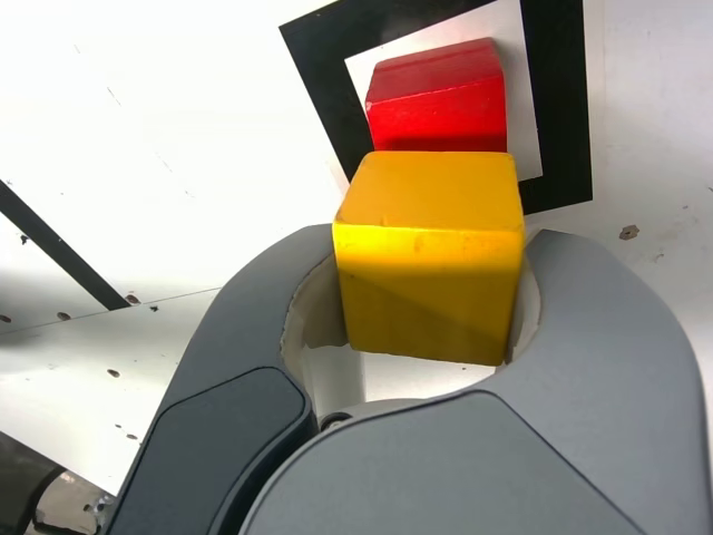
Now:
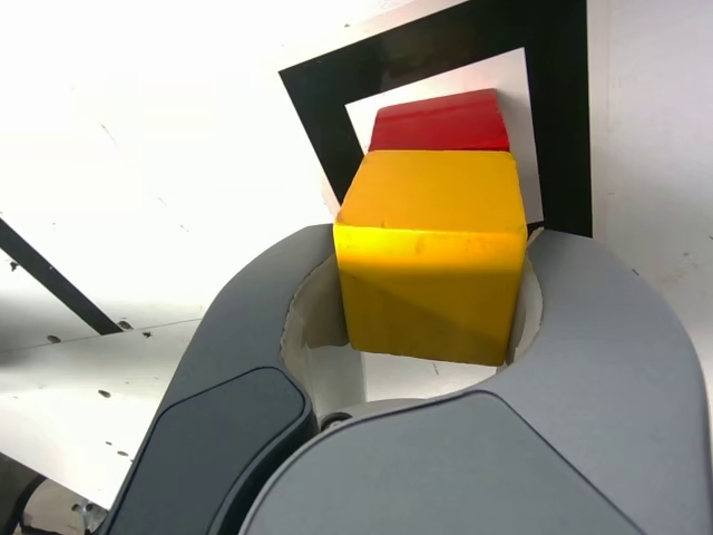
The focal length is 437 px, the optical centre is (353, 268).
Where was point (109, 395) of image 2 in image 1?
[118, 374]
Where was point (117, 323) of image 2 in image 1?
[125, 298]
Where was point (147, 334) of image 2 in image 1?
[154, 309]
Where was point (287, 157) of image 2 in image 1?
[289, 117]
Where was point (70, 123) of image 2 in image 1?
[77, 87]
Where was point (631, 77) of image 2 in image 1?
[626, 20]
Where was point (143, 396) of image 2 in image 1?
[151, 375]
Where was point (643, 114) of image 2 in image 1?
[639, 59]
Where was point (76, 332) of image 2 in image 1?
[85, 308]
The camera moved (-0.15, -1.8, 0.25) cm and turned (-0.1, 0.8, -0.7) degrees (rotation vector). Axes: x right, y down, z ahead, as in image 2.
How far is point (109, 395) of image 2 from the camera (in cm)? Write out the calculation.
Match in image 1: (118, 374)
Lens distortion: small
With the camera's turn undone = (118, 374) rotated by (0.1, -0.8, 0.7) degrees = (109, 371)
Parallax in y = 371 - 395 = -24 px
Pixels from centre = 371 - 268 = 103 px
Depth = (focal length * move down - pixels from centre * move ahead) / parallax = (437 * (-1.8) - 103 * 0.25) / (-24) = (-786.6 - 25.75) / (-24) = -812.35 / (-24) = 33.8 cm
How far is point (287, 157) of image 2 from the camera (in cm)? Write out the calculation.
Match in image 1: (289, 117)
Lens distortion: small
With the camera's turn undone = (289, 117) rotated by (0.1, -0.8, 0.7) degrees = (285, 115)
Parallax in y = 115 - 157 = -42 px
Pixels from centre = 115 - 268 = -153 px
Depth = (focal length * move down - pixels from centre * move ahead) / parallax = (437 * (-1.8) - (-153) * 0.25) / (-42) = (-786.6 - (-38.25)) / (-42) = -748.35 / (-42) = 17.8 cm
